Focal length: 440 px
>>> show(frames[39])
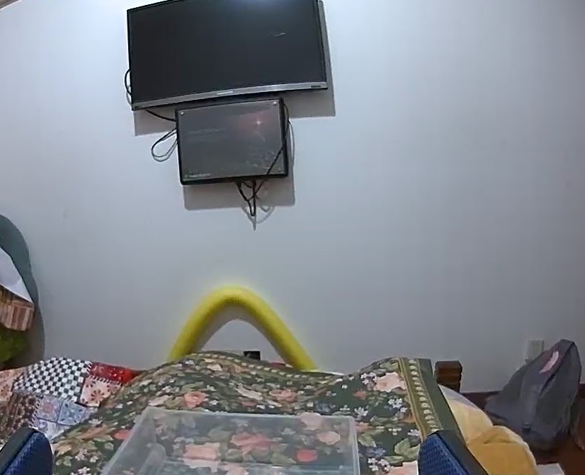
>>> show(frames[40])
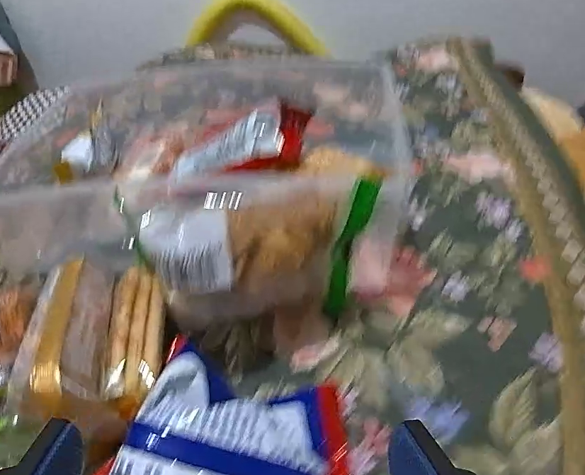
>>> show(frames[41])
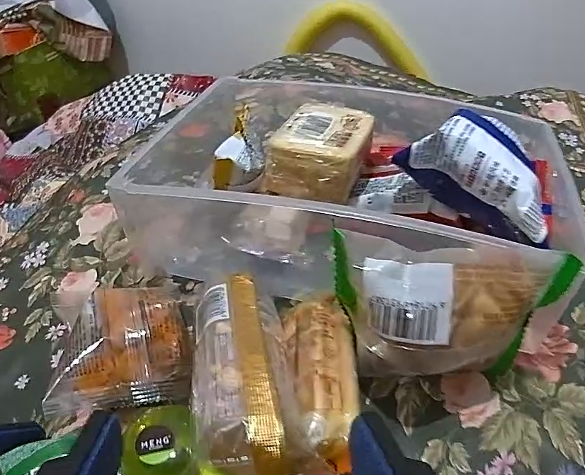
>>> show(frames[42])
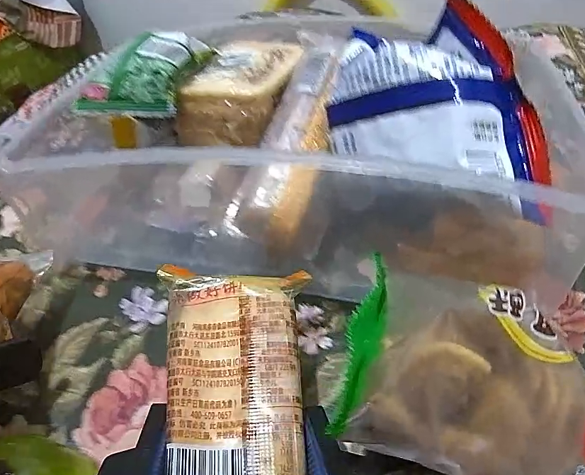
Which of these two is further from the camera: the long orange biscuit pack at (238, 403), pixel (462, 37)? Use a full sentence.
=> Between the long orange biscuit pack at (238, 403) and pixel (462, 37), the greater distance from the camera belongs to pixel (462, 37).
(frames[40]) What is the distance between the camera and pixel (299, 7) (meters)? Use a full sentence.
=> Pixel (299, 7) appears at a camera distance of 1.29 metres.
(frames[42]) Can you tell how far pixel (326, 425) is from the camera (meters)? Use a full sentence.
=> The distance from the camera to pixel (326, 425) is 0.10 metres.
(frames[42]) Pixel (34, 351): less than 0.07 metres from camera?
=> no
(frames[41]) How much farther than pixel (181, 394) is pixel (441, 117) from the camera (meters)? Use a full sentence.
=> From the camera, pixel (441, 117) is more distant than pixel (181, 394) by 0.12 metres.
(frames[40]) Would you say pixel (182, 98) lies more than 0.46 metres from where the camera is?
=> no
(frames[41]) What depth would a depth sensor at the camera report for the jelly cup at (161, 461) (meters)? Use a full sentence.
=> In camera coordinates, the jelly cup at (161, 461) has a depth of 0.14 metres.
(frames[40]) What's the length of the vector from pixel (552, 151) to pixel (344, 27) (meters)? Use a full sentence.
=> A string stretched from pixel (552, 151) to pixel (344, 27) would measure 1.17 metres.
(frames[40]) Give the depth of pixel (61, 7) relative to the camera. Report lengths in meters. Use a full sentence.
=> The distance between the lens and pixel (61, 7) is 1.30 metres.
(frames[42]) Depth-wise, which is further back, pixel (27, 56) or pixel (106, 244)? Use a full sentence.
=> As for pixel (27, 56) and pixel (106, 244), the farther away is pixel (27, 56).
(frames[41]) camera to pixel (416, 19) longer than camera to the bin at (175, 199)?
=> yes
